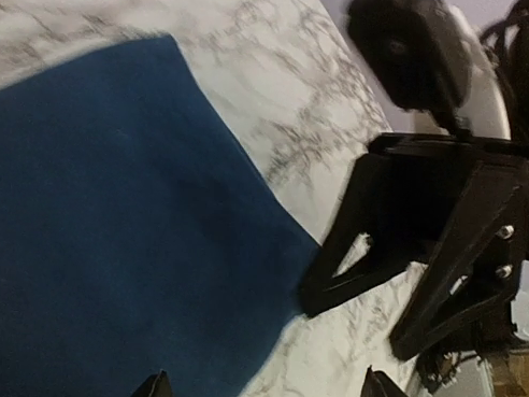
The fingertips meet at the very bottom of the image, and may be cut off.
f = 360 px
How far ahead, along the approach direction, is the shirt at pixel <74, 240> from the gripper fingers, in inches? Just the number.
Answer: 4
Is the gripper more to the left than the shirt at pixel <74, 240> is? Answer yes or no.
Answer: no
